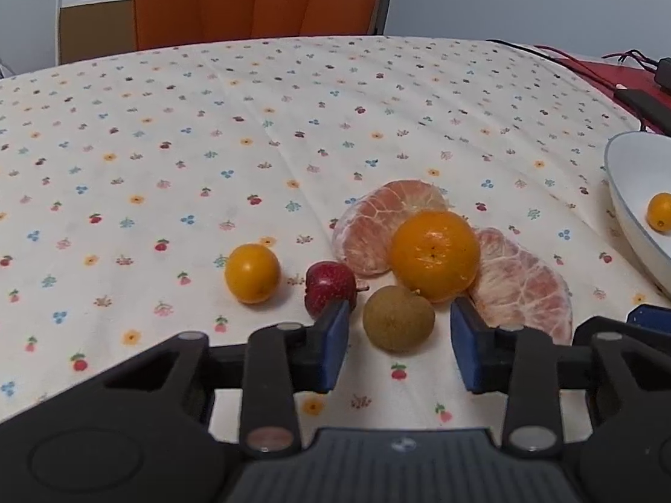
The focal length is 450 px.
> If the small orange fruit at x=251, y=273 were moved halfway toward the larger orange at x=436, y=251, would it then be right of the larger orange at x=436, y=251 in the camera's view?
no
> Suppose someone exchanges the positions of the small orange fruit at x=251, y=273 and the brown fruit at x=399, y=319; where would the brown fruit at x=399, y=319 sit relative to the small orange fruit at x=251, y=273 in the photo, right or left?
left
